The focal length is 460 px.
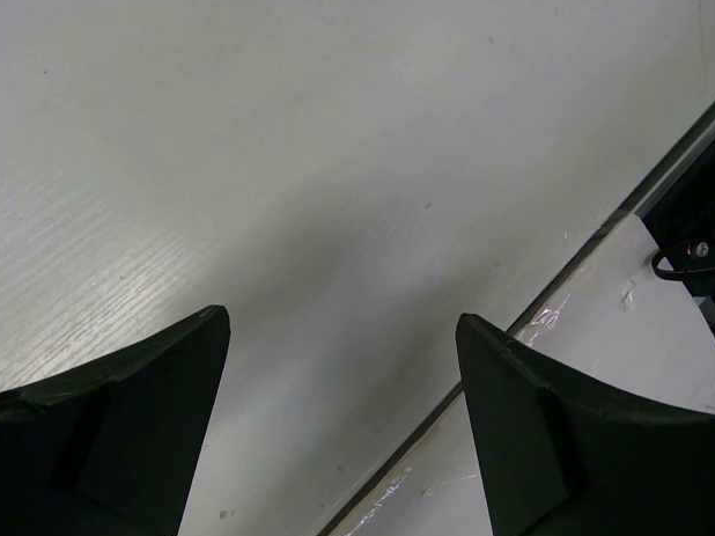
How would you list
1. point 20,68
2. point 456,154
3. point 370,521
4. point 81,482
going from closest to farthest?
point 81,482, point 20,68, point 370,521, point 456,154

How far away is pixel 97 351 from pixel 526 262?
239 mm

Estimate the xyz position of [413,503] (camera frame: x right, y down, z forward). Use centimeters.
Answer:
(3.1, 13.0, 24.9)

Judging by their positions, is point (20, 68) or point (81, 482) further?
point (20, 68)

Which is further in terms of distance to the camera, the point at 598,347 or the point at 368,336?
the point at 598,347

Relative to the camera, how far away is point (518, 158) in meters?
0.28

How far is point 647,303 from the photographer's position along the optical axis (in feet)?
0.97

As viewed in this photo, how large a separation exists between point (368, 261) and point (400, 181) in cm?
4.9

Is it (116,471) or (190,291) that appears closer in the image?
(116,471)

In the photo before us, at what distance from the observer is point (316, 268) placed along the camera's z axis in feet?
0.79

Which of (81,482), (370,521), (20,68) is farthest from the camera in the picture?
(370,521)

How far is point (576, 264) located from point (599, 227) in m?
0.03

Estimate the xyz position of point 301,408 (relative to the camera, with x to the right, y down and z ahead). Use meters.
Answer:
(-0.029, 0.073, 0.237)

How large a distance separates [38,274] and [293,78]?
0.16 meters

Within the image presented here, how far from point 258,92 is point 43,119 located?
0.10 m

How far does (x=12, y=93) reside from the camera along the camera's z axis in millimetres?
205

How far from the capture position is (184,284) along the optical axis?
0.22m

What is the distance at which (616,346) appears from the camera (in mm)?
289

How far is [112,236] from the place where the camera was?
21.5 centimetres

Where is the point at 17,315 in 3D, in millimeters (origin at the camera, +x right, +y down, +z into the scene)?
(-153, 21, 203)

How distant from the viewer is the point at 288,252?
237mm

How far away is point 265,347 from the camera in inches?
9.16

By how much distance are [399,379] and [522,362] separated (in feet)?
0.52
